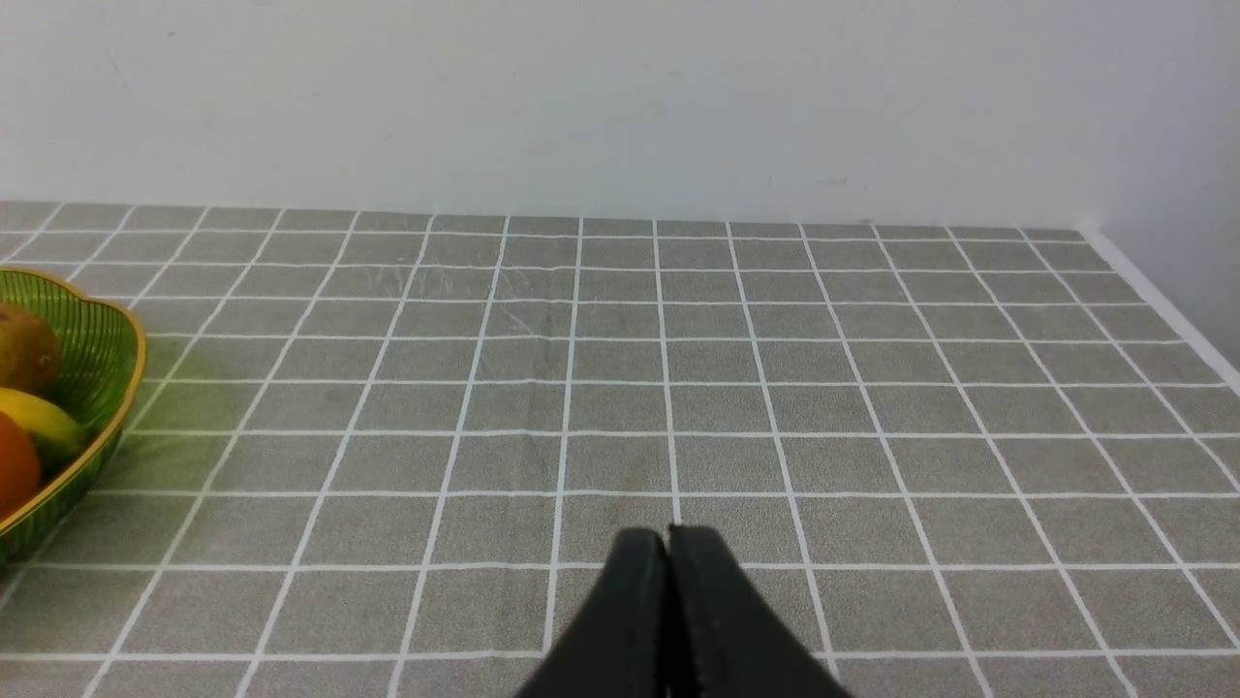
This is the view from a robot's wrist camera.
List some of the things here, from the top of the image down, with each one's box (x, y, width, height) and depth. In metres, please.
green bowl: [0, 268, 147, 296], 0.370 m
brown fruit: [0, 303, 62, 93], 0.351 m
yellow-green fruit: [0, 387, 88, 84], 0.314 m
orange fruit: [0, 412, 41, 109], 0.290 m

